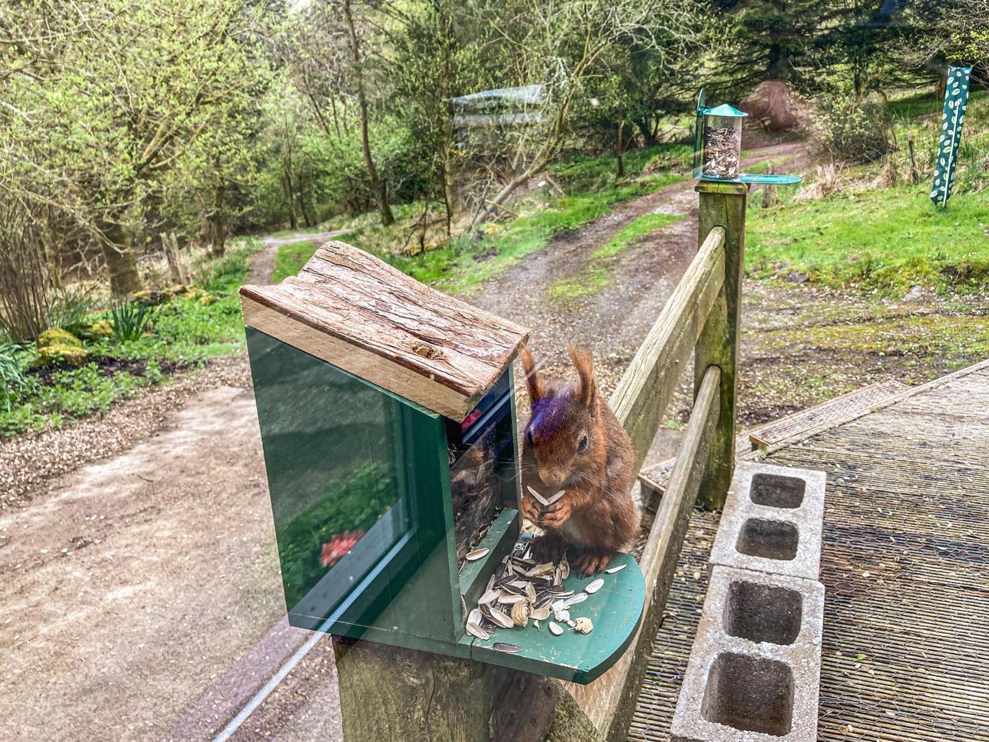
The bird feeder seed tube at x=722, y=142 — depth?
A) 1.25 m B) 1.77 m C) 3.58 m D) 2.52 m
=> D) 2.52 m
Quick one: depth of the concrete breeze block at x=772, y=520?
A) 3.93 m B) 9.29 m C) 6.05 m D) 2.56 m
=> D) 2.56 m
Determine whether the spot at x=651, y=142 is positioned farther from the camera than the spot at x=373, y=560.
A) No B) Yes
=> B) Yes
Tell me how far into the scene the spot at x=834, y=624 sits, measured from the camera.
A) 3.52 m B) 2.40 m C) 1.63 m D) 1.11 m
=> B) 2.40 m
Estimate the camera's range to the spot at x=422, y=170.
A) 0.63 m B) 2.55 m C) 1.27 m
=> B) 2.55 m
